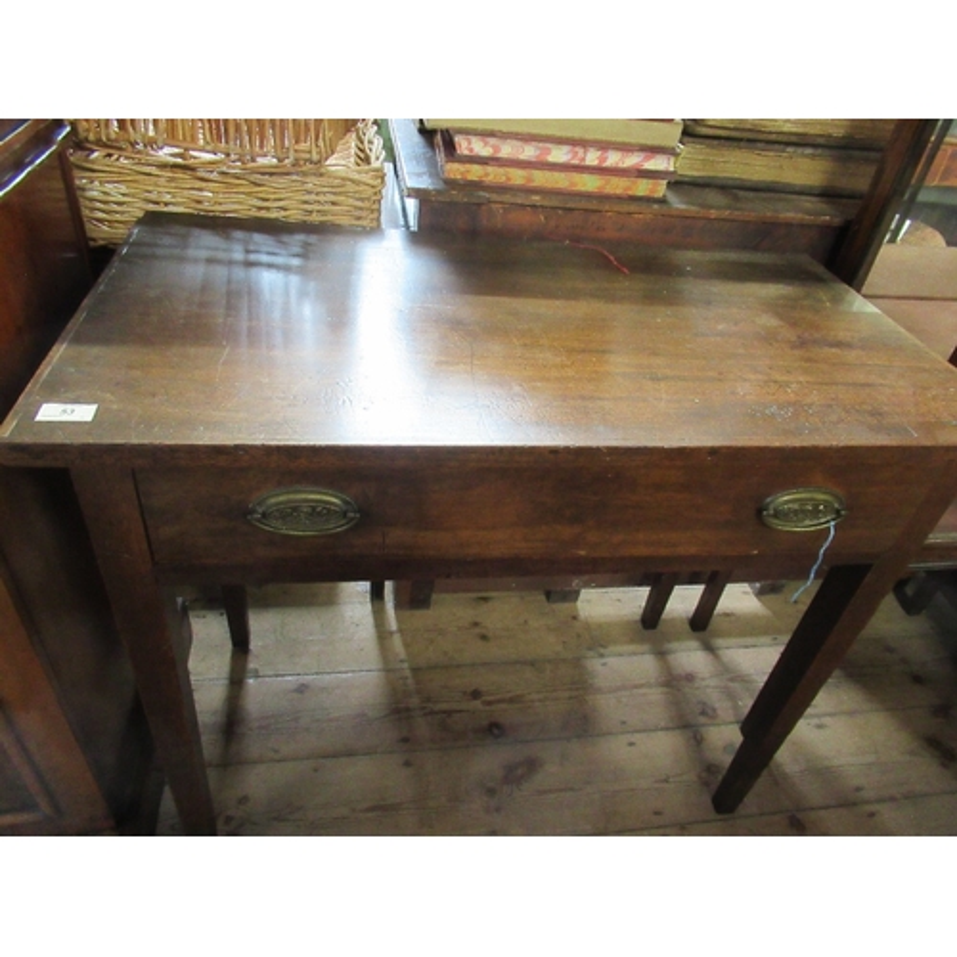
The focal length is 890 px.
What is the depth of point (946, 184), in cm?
122.2
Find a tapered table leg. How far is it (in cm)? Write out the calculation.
Position in the image: (150, 636)
Edge pixels: (100, 471), (207, 831)
Apparent size = √((207 − 100)² + (831 − 471)²) = 376 px
Physical size ≈ 39.3 cm
Distance from the camera = focal length × physical size ÷ apparent size = 890 × 39.3 ÷ 376 = 93.0 cm
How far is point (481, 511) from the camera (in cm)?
89.7
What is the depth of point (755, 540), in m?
0.97
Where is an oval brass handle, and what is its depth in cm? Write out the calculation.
Position in the image: (303, 511)
Edge pixels: (249, 511), (358, 511)
Apparent size = 358 − 249 = 109 px
Physical size ≈ 10.6 cm
Distance from the camera = focal length × physical size ÷ apparent size = 890 × 10.6 ÷ 109 = 86.6 cm
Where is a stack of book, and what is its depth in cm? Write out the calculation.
Position in the image: (559, 154)
Edge pixels: (435, 150), (676, 159)
Apparent size = √((676 − 435)² + (159 − 150)²) = 241 px
Physical size ≈ 31.1 cm
Distance from the camera = focal length × physical size ÷ apparent size = 890 × 31.1 ÷ 241 = 114.9 cm
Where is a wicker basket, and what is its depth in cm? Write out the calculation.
Position in the image: (228, 171)
Edge pixels: (75, 171), (381, 171)
Apparent size = 381 − 75 = 306 px
Physical size ≈ 38.5 cm
Distance from the camera = focal length × physical size ÷ apparent size = 890 × 38.5 ÷ 306 = 112.0 cm
